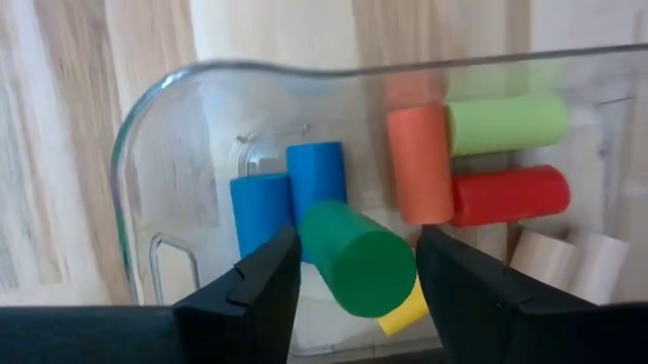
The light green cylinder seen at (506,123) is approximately 29 mm in width.
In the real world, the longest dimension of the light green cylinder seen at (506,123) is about 65 mm.
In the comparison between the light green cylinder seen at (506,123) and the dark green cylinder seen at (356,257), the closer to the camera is the dark green cylinder.
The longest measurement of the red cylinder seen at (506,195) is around 65 mm.
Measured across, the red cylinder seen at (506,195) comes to 29 mm.
